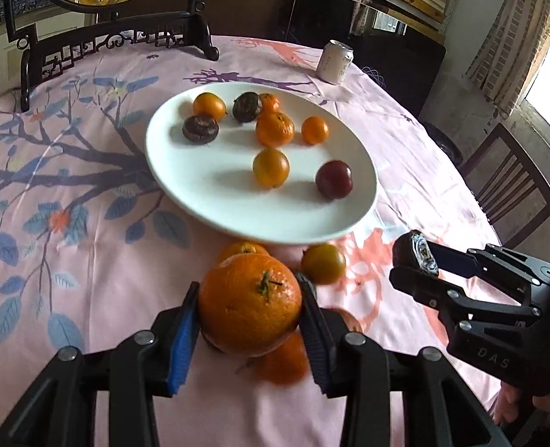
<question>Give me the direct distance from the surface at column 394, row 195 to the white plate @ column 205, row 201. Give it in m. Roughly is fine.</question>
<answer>They're about 0.24 m apart.</answer>
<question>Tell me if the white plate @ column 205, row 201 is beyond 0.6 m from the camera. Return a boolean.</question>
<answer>false</answer>
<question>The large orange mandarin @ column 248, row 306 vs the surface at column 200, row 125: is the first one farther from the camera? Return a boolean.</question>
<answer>false</answer>
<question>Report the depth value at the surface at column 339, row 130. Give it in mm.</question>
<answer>Looks like 337 mm.</answer>
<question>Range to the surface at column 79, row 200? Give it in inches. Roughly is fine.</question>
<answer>It's 8 in away.</answer>
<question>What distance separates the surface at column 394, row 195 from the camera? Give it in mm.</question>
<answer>The surface at column 394, row 195 sits about 329 mm away.</answer>
